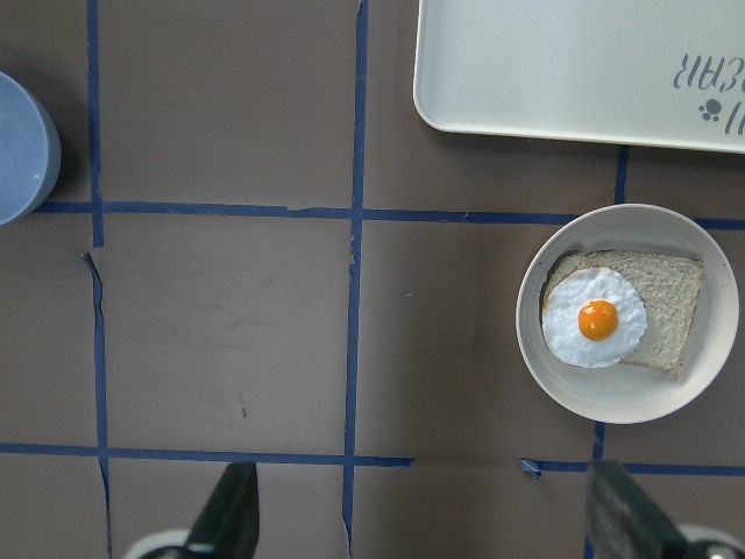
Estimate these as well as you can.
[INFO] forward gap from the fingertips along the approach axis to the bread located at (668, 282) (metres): 0.327
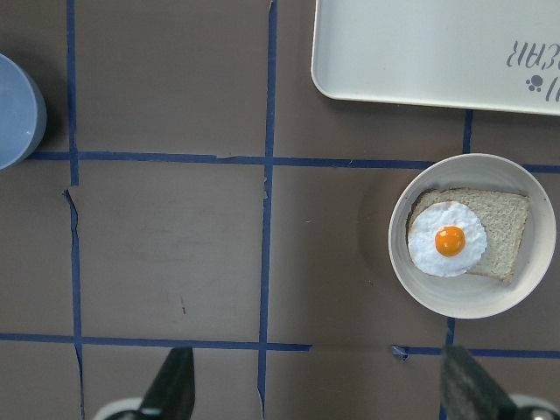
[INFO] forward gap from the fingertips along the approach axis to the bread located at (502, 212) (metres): 0.326
